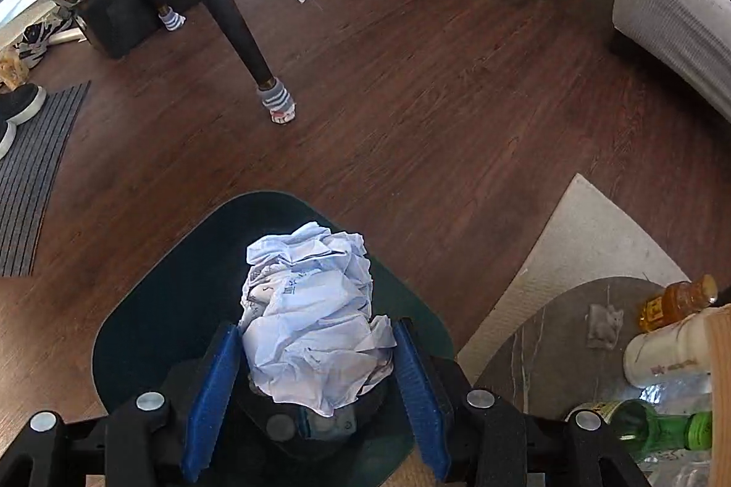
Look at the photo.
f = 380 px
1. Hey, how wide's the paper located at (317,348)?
Approx. 4.1 cm
